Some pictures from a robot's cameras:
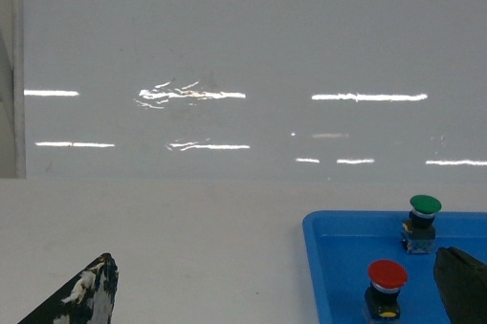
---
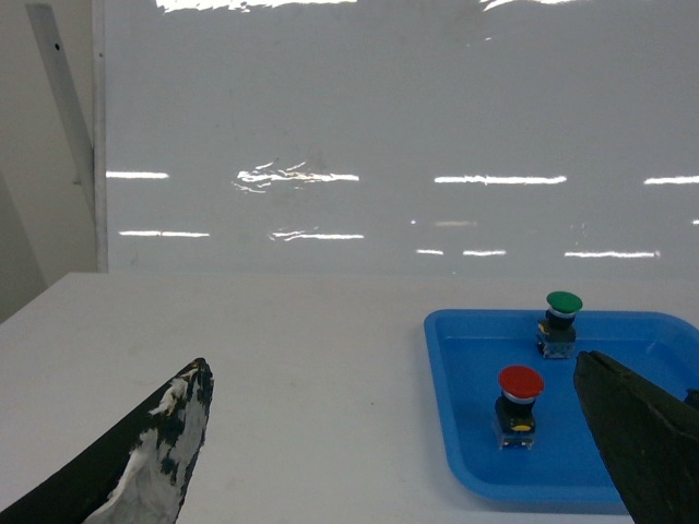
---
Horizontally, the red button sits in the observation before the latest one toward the right.
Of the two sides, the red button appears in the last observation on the right.
